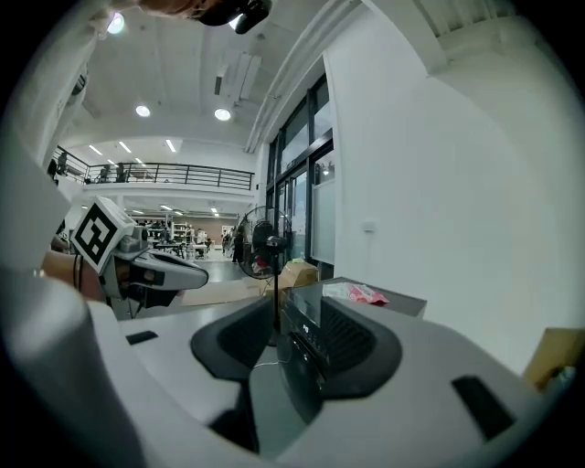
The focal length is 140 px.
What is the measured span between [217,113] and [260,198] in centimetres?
377.6

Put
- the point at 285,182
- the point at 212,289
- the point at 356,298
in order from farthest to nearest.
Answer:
1. the point at 285,182
2. the point at 212,289
3. the point at 356,298

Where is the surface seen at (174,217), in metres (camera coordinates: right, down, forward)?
(-5.866, -0.685, 5.317)

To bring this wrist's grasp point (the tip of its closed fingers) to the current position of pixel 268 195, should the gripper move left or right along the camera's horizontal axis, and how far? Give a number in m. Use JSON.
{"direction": "left", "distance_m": 1.087}

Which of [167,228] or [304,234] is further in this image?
[167,228]

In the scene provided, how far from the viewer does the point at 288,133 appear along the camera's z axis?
13.023ft

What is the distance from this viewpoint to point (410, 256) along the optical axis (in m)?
0.761

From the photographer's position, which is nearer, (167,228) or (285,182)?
(285,182)

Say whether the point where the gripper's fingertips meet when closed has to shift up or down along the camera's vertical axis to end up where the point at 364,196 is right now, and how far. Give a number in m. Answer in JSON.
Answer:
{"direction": "up", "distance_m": 0.361}

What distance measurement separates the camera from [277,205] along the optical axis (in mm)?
4246

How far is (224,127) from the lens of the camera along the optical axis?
14.643 ft

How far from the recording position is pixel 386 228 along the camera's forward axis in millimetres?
945

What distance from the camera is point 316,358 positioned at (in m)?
0.371

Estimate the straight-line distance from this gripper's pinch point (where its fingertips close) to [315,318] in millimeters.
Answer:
468

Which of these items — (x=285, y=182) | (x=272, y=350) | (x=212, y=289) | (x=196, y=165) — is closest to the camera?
(x=272, y=350)

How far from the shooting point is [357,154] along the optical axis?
119.0 cm

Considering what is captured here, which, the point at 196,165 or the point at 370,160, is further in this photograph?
the point at 196,165

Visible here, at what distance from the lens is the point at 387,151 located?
905mm

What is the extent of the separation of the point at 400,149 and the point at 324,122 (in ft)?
7.013

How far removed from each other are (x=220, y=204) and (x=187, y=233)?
223.9 cm

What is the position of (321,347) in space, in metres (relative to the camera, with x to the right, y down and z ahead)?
(0.082, 0.382, 0.368)

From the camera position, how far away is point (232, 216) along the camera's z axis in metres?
6.531

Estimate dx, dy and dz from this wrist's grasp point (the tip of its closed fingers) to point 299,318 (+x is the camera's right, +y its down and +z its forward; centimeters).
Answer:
(2.0, 31.9, 42.2)

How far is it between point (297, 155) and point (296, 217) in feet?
5.205

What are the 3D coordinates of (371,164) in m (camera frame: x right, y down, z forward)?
(0.664, -0.594, 1.056)

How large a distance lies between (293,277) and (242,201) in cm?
489.6

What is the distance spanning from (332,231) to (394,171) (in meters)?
1.283
